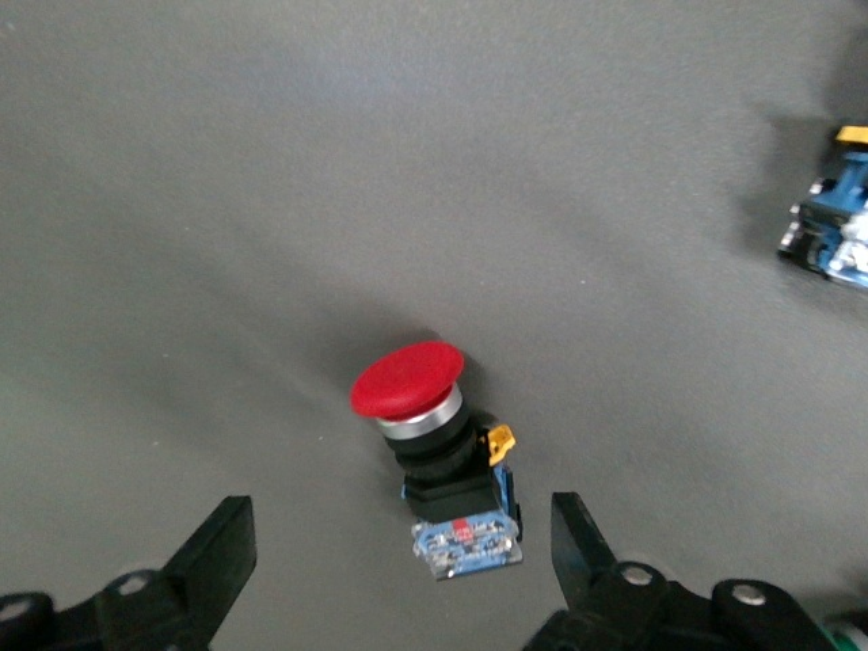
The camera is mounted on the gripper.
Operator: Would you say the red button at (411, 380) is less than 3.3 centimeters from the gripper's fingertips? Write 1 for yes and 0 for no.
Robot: 0
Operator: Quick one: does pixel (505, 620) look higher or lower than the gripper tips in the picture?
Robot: lower
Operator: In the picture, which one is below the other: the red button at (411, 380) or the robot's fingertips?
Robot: the robot's fingertips
